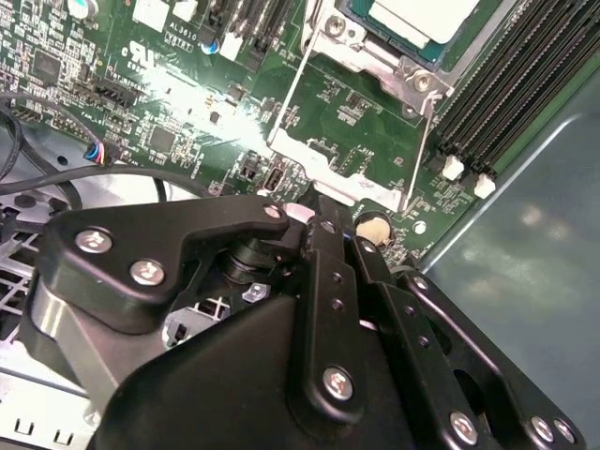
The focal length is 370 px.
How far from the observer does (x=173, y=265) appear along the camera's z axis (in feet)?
0.242

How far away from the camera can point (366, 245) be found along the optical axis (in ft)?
0.431

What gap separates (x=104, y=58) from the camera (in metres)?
0.169

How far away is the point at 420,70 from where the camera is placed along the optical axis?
0.165 meters

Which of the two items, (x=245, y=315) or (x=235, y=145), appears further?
(x=235, y=145)

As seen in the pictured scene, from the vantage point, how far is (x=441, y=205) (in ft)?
0.684

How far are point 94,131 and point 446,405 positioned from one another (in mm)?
180

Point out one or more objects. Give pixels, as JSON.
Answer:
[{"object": "thin wire lever", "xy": [292, 94]}]

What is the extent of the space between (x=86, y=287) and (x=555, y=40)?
20.1cm

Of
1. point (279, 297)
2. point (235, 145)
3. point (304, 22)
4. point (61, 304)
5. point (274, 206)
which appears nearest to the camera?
point (61, 304)

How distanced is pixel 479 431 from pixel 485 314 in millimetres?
122

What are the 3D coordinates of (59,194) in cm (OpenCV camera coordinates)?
(-14.5, -1.7, 22.3)

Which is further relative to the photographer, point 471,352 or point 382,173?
point 382,173

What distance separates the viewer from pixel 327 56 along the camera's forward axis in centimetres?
16.7

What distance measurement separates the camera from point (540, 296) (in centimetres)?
15.5

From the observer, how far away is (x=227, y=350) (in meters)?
0.066

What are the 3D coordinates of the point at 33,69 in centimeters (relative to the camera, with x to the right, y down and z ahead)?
(-12.4, -7.2, 17.1)

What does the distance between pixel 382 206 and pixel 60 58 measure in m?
0.175
